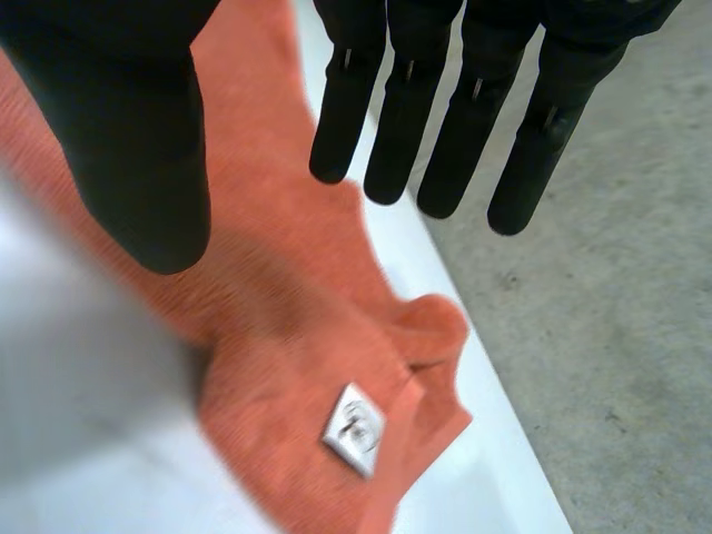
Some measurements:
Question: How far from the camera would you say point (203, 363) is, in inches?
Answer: Looks like 8.5 inches.

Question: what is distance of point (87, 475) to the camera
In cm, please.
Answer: 15.8 centimetres or so.

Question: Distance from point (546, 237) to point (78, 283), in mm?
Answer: That's roughly 530 millimetres.

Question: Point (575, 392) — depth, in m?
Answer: Depth: 0.545 metres.

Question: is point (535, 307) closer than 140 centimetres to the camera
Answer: Yes.

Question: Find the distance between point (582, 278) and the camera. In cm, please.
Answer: I'd say 54.4 centimetres.

